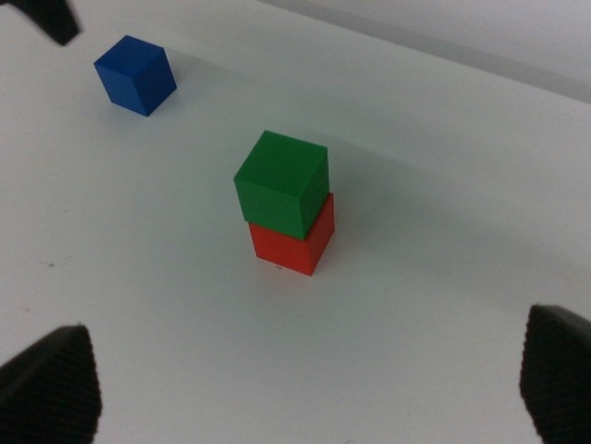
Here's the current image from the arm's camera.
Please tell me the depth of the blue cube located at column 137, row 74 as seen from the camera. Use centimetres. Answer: ~52.9 centimetres
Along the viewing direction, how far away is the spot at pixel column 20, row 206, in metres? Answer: ~0.502 metres
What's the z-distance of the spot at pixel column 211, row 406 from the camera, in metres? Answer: ~0.394 metres
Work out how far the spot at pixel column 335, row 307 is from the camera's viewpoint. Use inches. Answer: ~16.9 inches
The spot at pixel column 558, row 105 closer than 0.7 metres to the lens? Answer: yep
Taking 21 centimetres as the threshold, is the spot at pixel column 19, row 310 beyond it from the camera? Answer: yep
